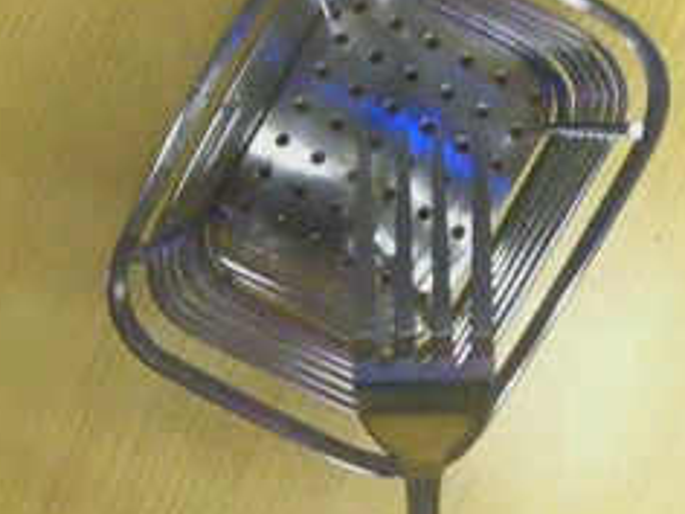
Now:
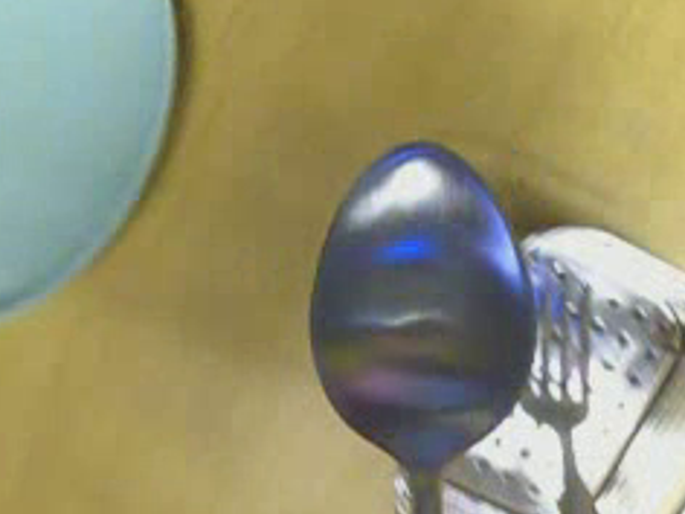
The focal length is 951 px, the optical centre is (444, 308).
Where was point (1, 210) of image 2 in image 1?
out of view
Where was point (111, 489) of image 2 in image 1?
out of view
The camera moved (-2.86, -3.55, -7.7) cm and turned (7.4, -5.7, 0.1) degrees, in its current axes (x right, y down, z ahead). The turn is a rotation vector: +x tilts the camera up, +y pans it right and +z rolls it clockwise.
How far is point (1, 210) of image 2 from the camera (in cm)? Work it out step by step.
Match in image 1: out of view, so can't triangulate
Depth ≈ 32.9 cm
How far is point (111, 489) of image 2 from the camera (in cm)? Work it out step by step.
Match in image 1: out of view, so can't triangulate
Depth ≈ 32.9 cm
